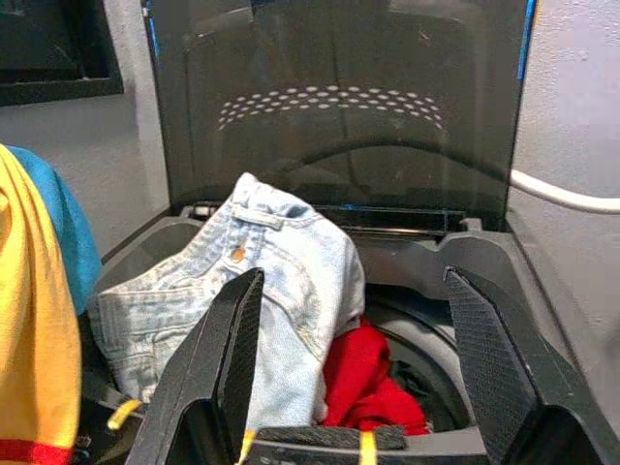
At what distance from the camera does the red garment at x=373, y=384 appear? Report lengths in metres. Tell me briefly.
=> 0.398 metres or so.
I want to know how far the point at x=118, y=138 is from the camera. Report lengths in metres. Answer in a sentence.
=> The point at x=118, y=138 sits about 0.636 metres away.
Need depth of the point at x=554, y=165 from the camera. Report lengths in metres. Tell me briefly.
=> Looks like 0.559 metres.
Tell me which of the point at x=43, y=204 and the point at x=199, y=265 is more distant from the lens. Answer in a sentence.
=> That's the point at x=199, y=265.
